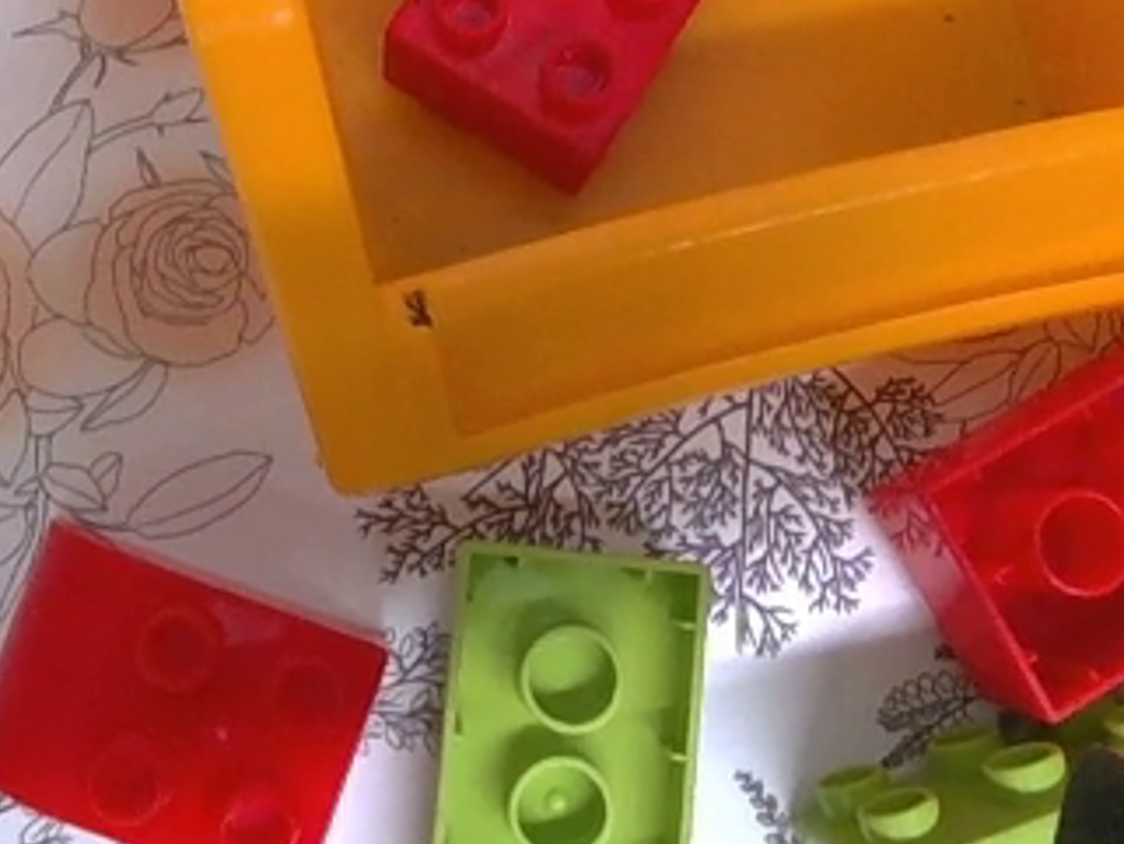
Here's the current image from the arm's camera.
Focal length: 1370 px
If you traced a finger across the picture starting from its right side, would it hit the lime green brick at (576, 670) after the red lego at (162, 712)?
no
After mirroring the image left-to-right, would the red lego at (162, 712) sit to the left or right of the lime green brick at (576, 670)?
right
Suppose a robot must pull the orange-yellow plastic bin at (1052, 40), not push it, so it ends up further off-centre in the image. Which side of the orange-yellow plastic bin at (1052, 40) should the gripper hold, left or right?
right
